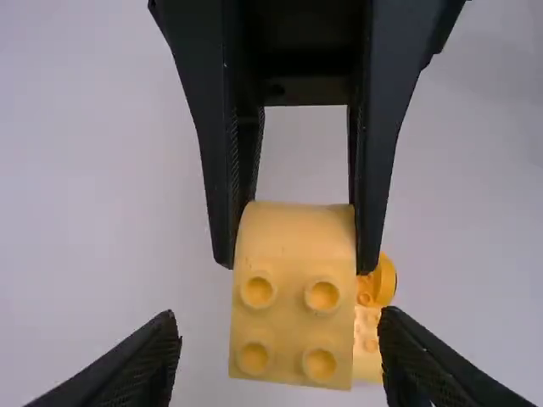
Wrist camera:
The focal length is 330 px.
Actual length of the studded block, please. Use centimeters. Answer: Around 5 centimetres, longest side.
The studded block width? Use centimeters. Answer: Maybe 3 centimetres.
Range to the studded block? Use centimeters. Answer: Maybe 8 centimetres.
